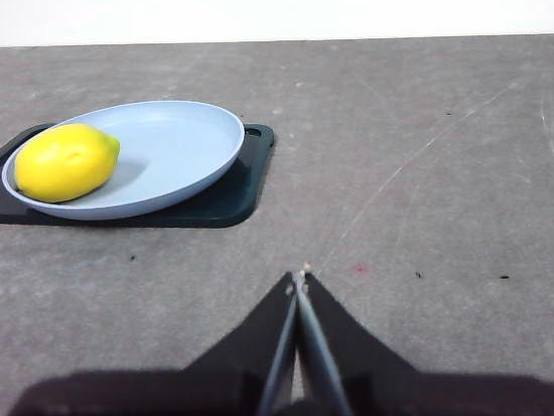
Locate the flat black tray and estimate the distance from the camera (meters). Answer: (232,197), 0.371 metres
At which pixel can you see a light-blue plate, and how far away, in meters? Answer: (184,148), 0.433 metres
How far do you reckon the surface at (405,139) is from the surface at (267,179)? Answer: approx 0.148 metres
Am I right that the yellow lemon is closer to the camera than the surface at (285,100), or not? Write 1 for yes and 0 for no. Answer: 1
